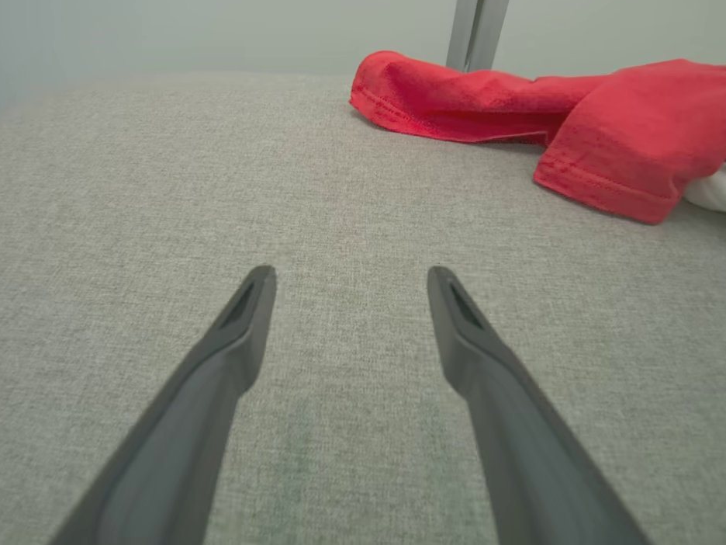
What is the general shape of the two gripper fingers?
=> Long and tapered, with rounded tips
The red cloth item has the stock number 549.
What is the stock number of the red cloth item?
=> 549
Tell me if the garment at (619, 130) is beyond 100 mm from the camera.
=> Yes.
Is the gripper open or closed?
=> The gripper is open, with a gap between its two fingers.
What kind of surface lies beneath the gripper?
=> It is a flat surface covered in grey woven-looking fabric.
